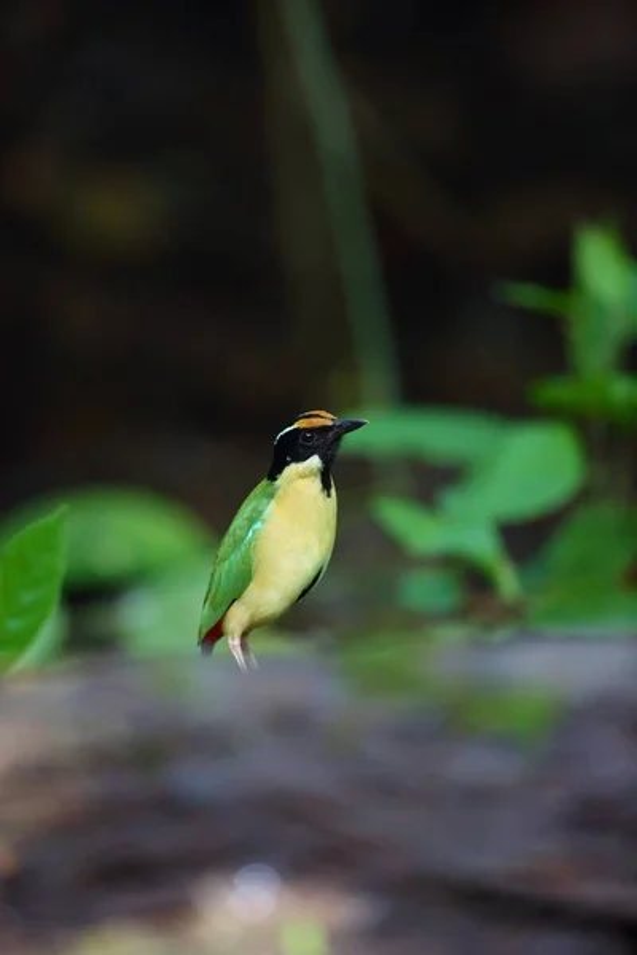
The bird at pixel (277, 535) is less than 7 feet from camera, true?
yes
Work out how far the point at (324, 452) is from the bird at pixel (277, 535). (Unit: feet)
0.2 feet
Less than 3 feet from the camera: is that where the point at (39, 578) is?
no
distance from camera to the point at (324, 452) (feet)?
4.2 feet
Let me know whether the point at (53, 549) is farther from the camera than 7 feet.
no
